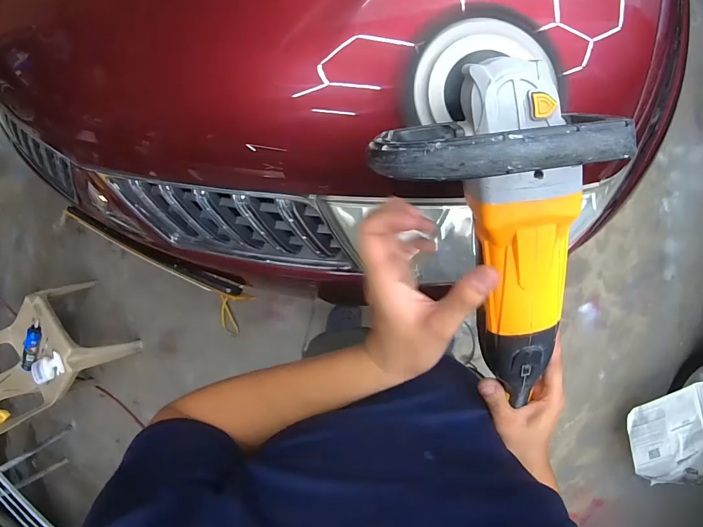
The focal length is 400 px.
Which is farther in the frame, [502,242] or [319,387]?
[319,387]

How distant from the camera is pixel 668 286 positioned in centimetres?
134.8

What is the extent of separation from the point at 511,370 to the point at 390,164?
234mm

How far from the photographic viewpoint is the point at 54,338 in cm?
115.9

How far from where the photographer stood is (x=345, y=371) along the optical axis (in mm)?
335

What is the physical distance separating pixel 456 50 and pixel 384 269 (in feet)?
0.68

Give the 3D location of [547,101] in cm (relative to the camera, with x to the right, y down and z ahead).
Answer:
(14.0, -11.4, 24.0)

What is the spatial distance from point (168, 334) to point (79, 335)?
567mm

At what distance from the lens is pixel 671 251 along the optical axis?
1.34m

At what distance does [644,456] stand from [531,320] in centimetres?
142.5

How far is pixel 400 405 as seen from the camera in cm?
33.3

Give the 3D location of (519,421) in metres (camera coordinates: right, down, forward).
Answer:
(0.172, 0.166, 0.363)

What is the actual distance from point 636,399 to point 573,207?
63.40 inches

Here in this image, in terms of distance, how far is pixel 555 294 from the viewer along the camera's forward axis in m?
0.30

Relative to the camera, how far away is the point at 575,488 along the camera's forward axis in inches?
53.71

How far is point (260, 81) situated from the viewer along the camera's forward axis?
1.42m

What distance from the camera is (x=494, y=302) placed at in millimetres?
317

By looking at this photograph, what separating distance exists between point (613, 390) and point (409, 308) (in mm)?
1521

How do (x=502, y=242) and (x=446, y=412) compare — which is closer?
(x=502, y=242)

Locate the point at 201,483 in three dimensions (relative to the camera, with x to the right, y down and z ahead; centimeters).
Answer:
(-9.2, 13.7, 20.5)
